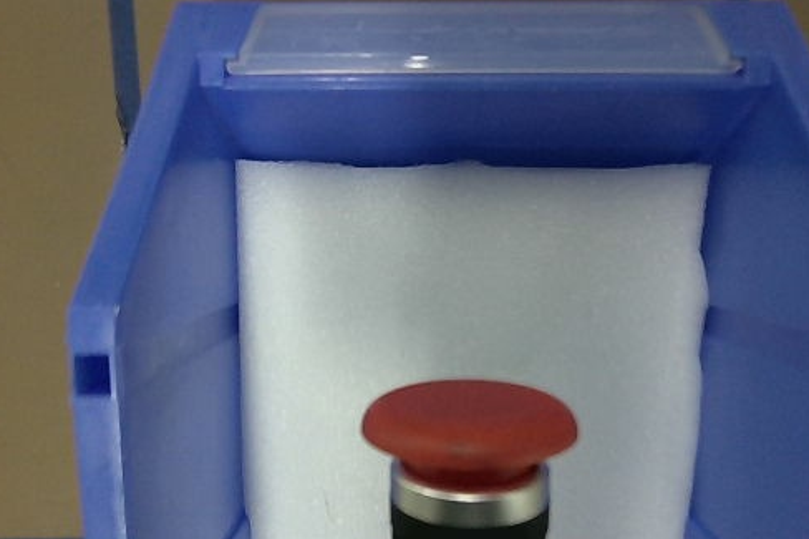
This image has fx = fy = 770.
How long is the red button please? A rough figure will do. 39 mm.
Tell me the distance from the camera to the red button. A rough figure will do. 134 mm.
